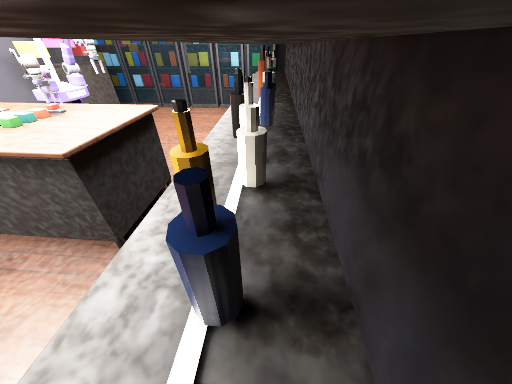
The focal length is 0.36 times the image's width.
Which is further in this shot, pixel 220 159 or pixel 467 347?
pixel 220 159

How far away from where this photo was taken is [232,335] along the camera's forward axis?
363mm

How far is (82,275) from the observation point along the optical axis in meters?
1.35

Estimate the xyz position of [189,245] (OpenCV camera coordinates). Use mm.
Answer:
(-82, 66, 247)

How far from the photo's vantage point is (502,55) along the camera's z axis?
0.16m

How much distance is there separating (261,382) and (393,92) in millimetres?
487

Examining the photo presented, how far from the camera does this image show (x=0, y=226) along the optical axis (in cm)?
147.7

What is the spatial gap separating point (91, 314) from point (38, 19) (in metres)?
0.49

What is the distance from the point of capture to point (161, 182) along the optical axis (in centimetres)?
199.2

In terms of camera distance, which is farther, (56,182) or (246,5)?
(56,182)

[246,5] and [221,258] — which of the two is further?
[221,258]

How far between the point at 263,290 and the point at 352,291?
0.18m

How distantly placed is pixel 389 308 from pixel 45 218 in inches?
77.63

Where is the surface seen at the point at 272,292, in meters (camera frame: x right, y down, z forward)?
(0.035, 0.214, 0.426)

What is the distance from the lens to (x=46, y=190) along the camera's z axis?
1.22 metres

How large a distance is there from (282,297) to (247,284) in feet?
0.26

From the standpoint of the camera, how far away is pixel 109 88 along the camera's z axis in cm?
446.8

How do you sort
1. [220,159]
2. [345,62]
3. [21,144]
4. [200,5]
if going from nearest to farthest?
[200,5] → [345,62] → [220,159] → [21,144]

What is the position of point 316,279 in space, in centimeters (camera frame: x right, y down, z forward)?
(13.6, 19.6, 44.9)

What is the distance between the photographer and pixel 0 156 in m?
1.04

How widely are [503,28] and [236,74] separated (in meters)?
0.91

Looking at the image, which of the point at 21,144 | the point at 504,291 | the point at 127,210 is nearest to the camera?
the point at 504,291

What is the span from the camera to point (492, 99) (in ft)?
0.53
